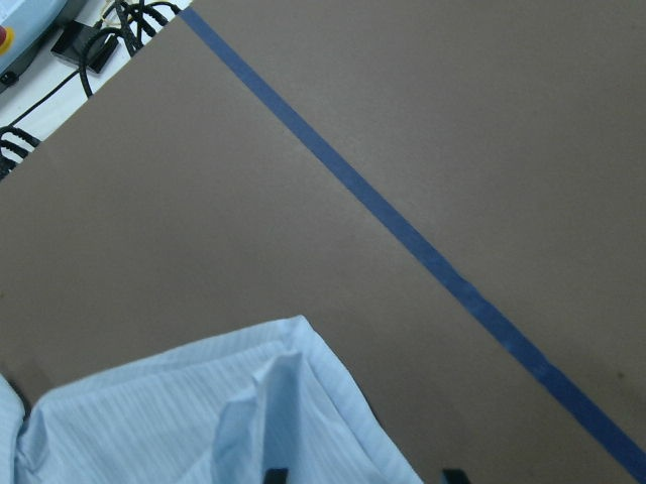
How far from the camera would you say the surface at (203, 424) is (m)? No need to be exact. Roughly 0.24 m
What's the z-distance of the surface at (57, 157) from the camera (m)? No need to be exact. Roughly 0.33 m
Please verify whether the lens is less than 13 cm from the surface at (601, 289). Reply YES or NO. NO
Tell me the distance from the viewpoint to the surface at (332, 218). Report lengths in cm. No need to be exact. Roughly 25 cm
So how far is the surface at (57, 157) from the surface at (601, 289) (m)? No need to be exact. Roughly 0.34 m
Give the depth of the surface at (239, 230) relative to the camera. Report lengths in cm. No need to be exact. Roughly 27 cm
